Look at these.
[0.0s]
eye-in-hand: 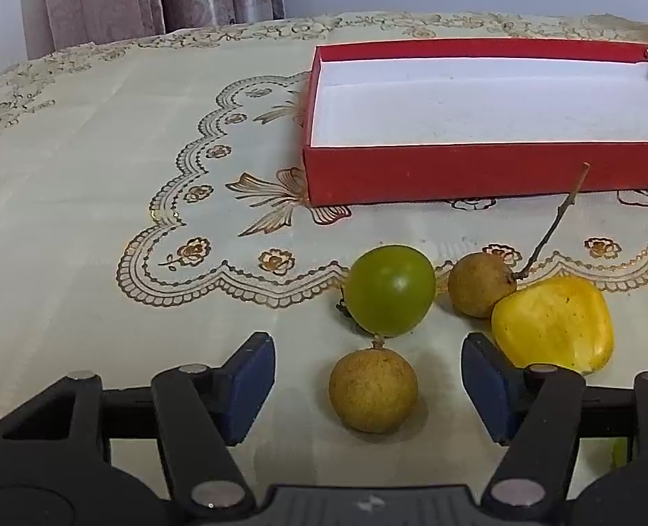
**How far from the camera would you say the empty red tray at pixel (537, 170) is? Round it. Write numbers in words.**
Twenty-five centimetres

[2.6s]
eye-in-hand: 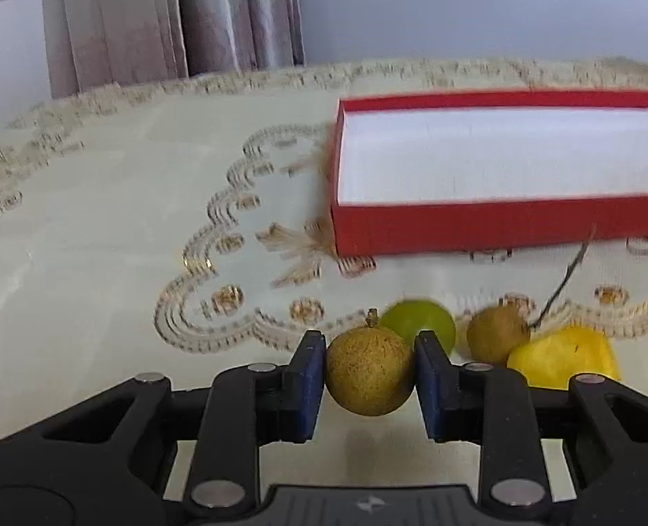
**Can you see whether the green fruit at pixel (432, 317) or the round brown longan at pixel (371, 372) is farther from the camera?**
The green fruit

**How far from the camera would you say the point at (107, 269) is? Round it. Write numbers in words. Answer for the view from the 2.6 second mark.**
Thirty centimetres

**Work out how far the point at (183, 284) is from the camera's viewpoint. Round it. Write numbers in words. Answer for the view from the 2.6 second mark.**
Twenty-eight centimetres

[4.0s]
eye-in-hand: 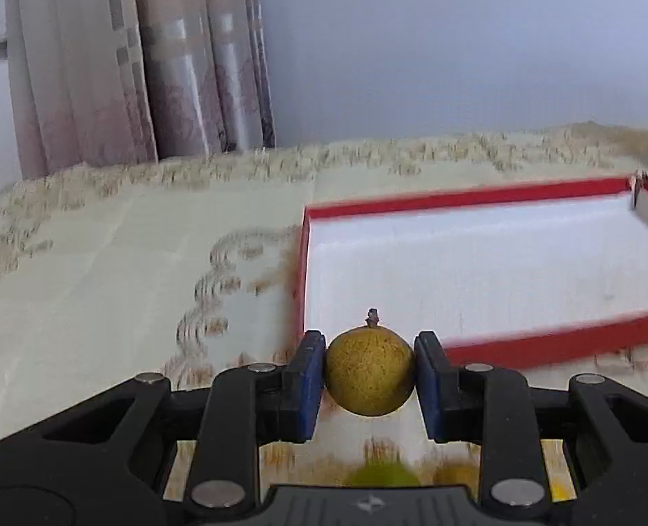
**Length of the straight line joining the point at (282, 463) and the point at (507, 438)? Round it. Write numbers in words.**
Nineteen centimetres

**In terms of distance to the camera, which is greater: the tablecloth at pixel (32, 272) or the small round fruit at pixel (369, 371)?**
The tablecloth

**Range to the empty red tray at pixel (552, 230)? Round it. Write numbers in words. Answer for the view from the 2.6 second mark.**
Twenty-seven centimetres

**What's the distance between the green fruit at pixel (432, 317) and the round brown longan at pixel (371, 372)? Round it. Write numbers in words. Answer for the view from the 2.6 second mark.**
Eight centimetres

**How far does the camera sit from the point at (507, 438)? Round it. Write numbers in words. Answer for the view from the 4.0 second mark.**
Eight centimetres

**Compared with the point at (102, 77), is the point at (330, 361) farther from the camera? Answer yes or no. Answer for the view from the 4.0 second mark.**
No

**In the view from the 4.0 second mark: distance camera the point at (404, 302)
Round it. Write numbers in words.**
Thirty-five centimetres

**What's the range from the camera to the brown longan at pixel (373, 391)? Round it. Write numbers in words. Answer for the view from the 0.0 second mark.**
Fifteen centimetres

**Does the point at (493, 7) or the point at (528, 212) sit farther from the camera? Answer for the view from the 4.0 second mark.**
The point at (493, 7)

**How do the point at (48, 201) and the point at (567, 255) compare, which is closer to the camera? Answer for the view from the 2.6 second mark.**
The point at (567, 255)

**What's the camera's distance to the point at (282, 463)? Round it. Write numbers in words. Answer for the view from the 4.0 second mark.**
Twenty-five centimetres

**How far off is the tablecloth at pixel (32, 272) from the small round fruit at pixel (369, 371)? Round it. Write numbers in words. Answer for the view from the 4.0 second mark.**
Forty-three centimetres

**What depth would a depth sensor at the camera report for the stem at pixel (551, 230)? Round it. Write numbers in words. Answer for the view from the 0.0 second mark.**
Twenty-three centimetres

